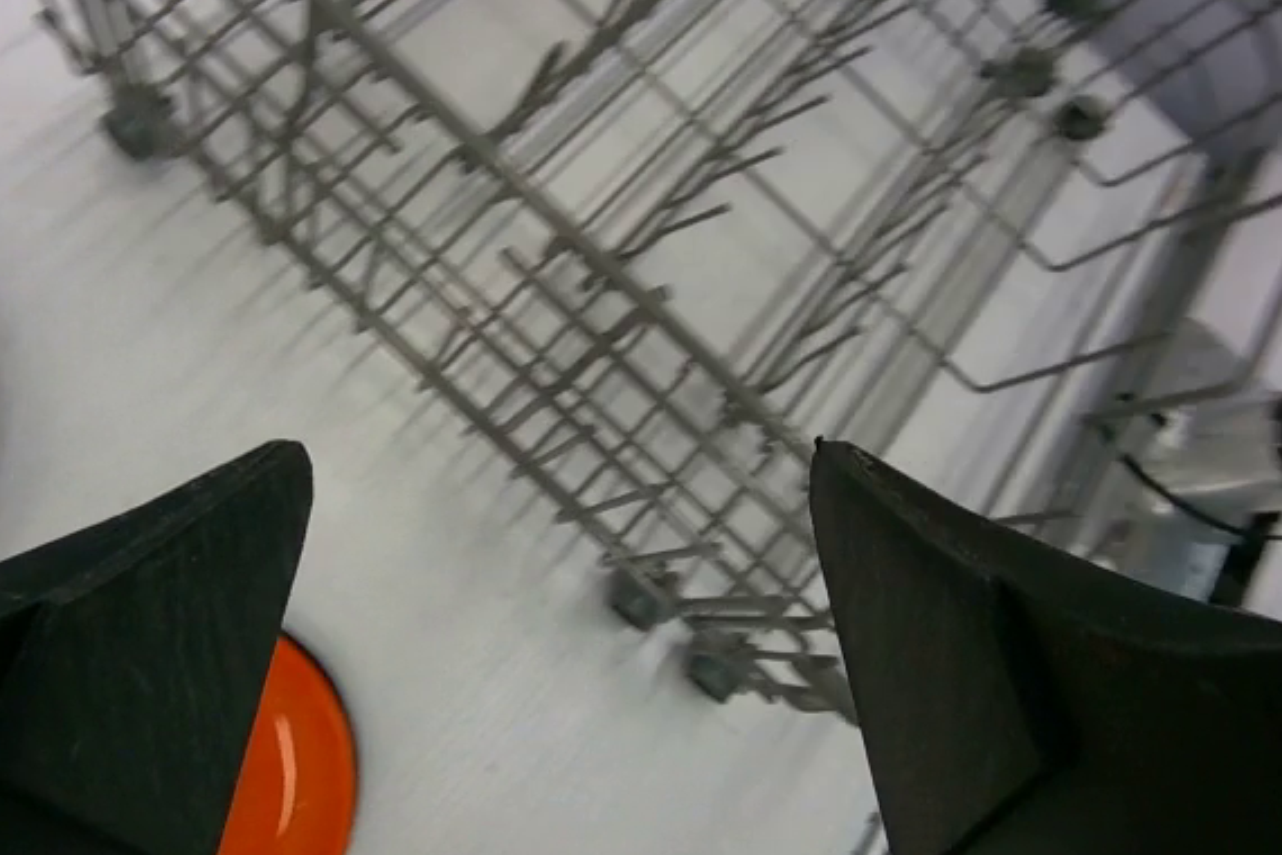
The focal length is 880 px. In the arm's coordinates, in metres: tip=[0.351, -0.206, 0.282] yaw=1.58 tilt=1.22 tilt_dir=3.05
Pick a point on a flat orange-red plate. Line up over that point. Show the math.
Flat orange-red plate: pixel (295, 784)
Spot straight below the gripper: (420, 584)
Error right in the image ≈ -0.047 m
Error up in the image ≈ -0.084 m
Image right, in the arm's axes = (cos(yaw), sin(yaw)) = (cos(1.58), sin(1.58)) = (-0.009, 1.000)
Image up, in the arm's axes = (-sin(yaw), cos(yaw)) = (-1.000, -0.009)
Move = error right × image right + error up × image up = -0.047 × (-0.009, 1.000) + (-0.084) × (-1.000, -0.009) = (0.084, -0.046) m
Target = tip + move = (0.351, -0.206) + (0.084, -0.046) = (0.435, -0.252) m
Distance to move = √(0.084² + (-0.046)²) = 0.096 m
Already lined up (within 0.02 m)? 0.096 ≥ 0.02, so no
